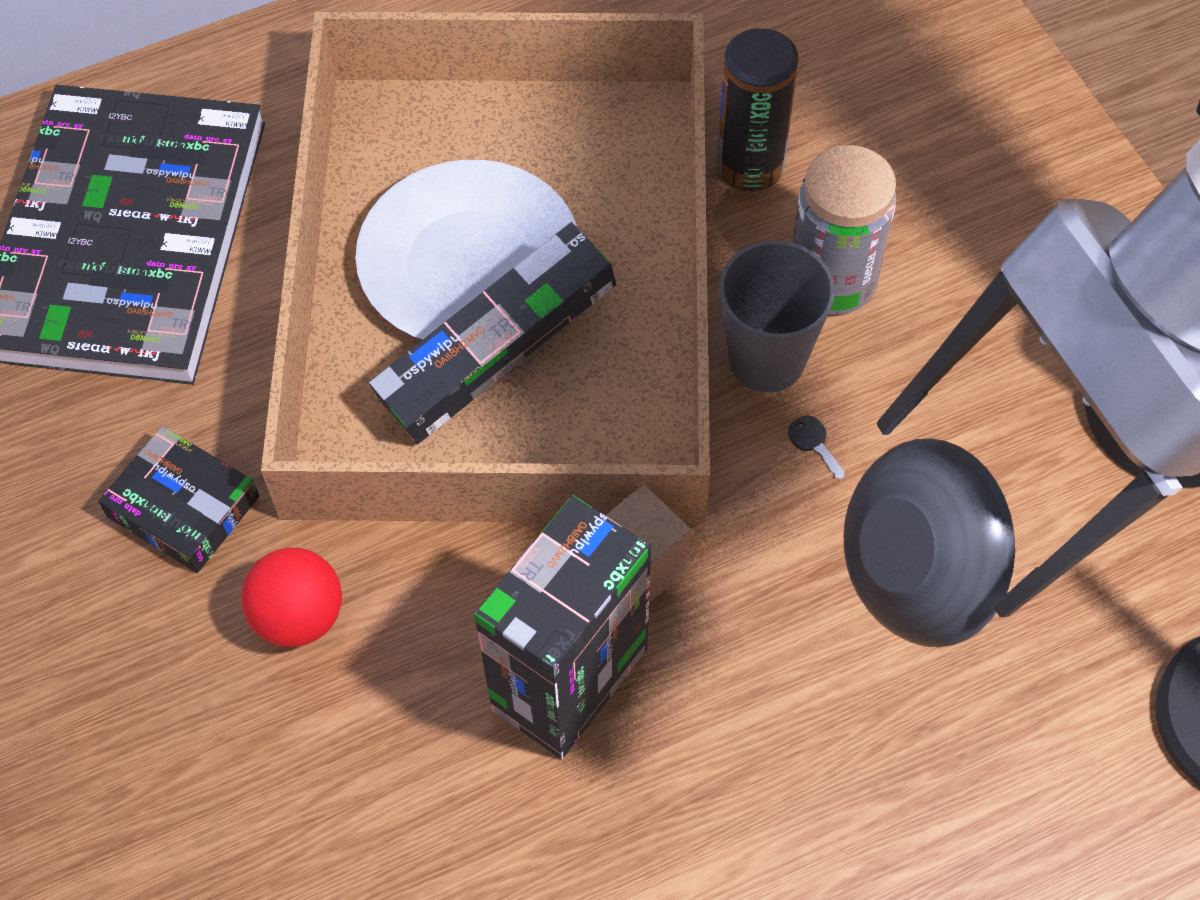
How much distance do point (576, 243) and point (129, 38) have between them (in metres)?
0.600

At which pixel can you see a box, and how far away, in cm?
[566, 625], 105.1 cm

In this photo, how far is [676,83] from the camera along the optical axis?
144.7cm

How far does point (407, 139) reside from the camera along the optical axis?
1.423 meters

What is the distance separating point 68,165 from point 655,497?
54.6 cm

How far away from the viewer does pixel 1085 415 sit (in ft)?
4.275

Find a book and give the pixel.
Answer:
(124, 232)

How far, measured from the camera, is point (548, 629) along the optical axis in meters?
1.049

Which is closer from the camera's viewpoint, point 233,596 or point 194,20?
point 233,596

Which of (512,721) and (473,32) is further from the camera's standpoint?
(473,32)

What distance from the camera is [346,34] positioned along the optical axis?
4.607 feet

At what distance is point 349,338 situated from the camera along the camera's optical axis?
1337 millimetres

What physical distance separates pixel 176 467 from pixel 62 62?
56.0cm

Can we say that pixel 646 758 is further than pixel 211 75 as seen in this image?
No

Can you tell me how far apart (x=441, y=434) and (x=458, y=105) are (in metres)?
0.299

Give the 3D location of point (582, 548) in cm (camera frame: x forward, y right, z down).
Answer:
(107.4, -1.0, 5.9)

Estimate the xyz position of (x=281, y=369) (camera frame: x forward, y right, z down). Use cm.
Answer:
(124.1, -22.0, -5.5)

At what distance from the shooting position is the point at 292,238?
1.292m

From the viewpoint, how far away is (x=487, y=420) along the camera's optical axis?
130.3 cm
